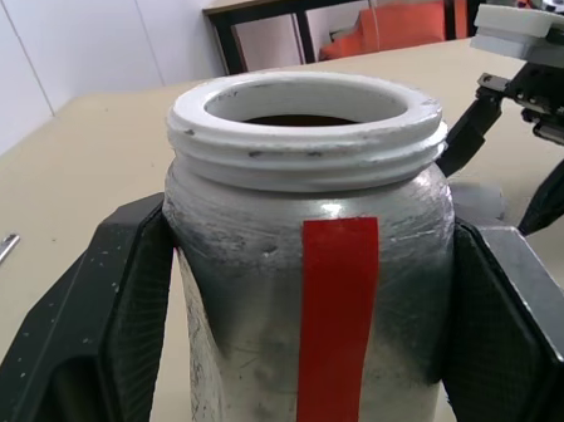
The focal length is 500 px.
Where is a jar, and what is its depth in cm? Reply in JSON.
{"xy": [310, 289], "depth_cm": 6.6}
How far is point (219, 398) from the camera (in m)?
0.083
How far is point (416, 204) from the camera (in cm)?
7.1
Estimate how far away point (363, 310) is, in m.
0.068
